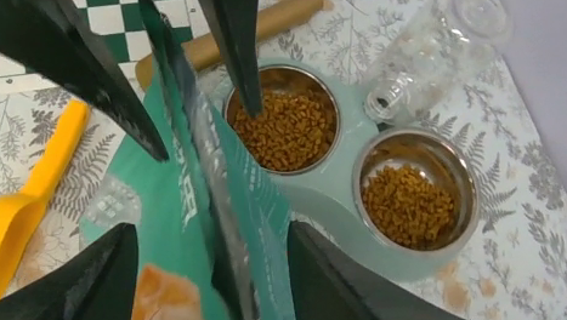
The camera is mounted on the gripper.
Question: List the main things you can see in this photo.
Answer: Bowls, brown pellets, teal bag, clear bottle, yellow tool, brown tube

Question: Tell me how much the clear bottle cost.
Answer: I can't tell what the bottle cost from a photo.

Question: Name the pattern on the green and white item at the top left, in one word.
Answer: Checkered

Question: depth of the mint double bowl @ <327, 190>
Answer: about 515 mm

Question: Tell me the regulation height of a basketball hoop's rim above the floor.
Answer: A regulation basketball rim is 10 feet, or about 3.05 meters, above the floor.

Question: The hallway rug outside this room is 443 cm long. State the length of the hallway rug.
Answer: 443 cm

